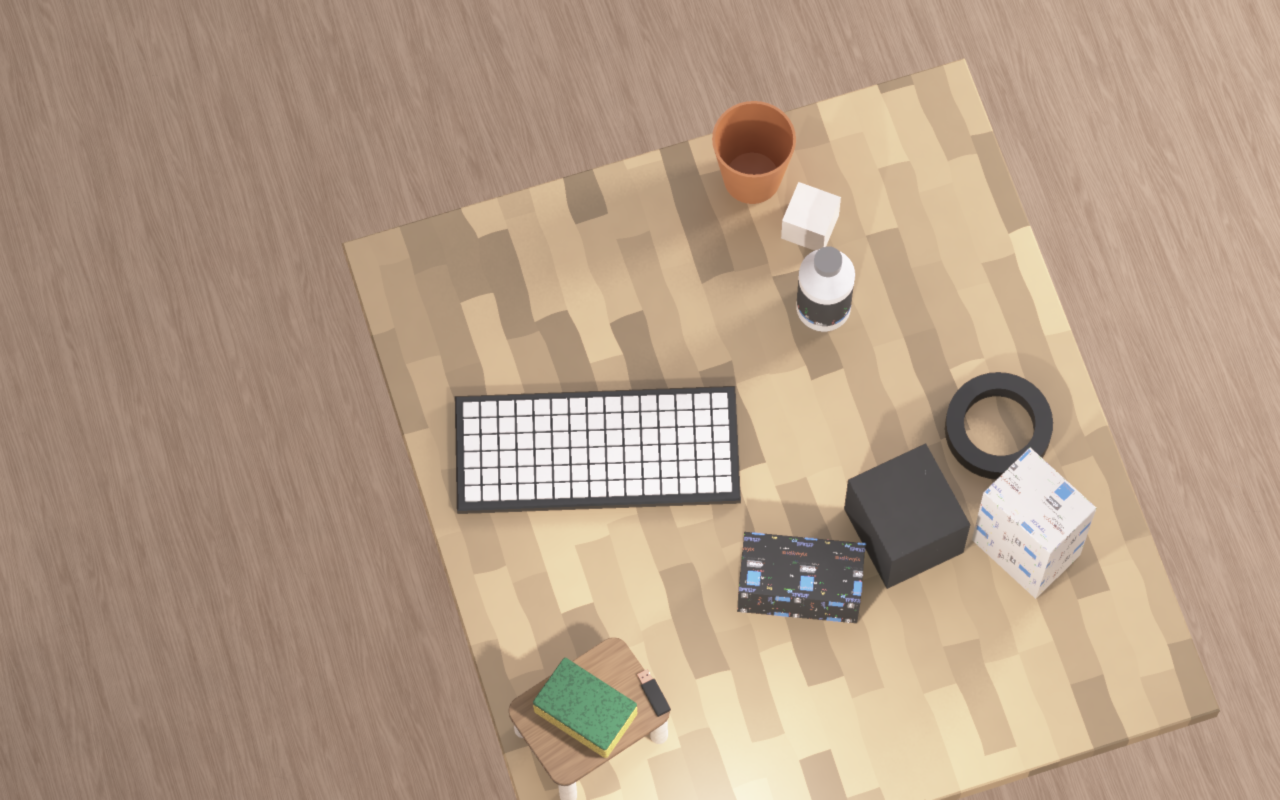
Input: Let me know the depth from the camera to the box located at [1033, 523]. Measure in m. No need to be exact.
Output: Roughly 3.6 m
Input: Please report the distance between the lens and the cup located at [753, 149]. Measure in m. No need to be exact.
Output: Roughly 3.9 m
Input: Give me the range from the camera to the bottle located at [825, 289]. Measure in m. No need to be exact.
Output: Roughly 3.7 m
